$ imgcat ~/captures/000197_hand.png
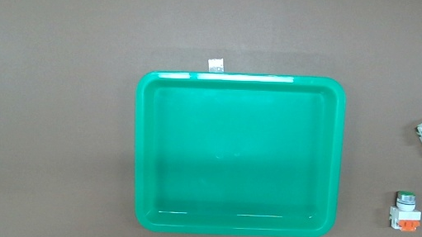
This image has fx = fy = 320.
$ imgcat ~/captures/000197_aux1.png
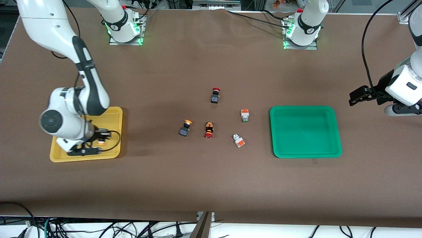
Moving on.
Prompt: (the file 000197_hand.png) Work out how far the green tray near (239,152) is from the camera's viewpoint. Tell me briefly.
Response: The depth is 54.3cm.

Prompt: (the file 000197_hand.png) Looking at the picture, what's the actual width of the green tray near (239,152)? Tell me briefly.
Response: About 33.3cm across.

